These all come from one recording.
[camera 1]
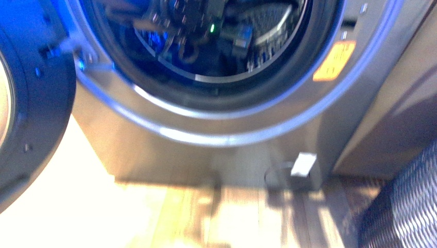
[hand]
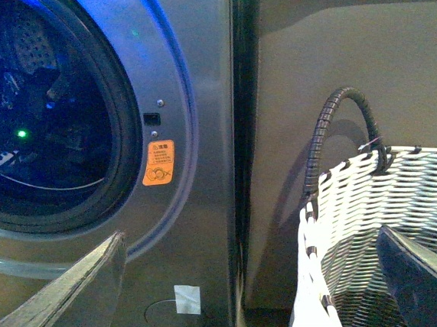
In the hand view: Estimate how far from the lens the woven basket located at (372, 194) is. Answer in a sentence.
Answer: The distance from the camera to the woven basket located at (372, 194) is 35.2 cm.
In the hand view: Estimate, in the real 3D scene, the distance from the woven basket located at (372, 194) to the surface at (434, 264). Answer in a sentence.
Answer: As the crow flies, the woven basket located at (372, 194) to the surface at (434, 264) is 30.3 cm.
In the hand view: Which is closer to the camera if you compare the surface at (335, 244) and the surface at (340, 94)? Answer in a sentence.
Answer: Weighing the surface at (335, 244) against the surface at (340, 94) for camera distance, the nearer is the surface at (340, 94).
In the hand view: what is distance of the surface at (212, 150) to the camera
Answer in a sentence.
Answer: The z-distance from the camera to the surface at (212, 150) is 34.1 cm.
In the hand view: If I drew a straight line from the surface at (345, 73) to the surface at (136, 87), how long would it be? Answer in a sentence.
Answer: From the surface at (345, 73) to the surface at (136, 87) it is 21.4 cm.
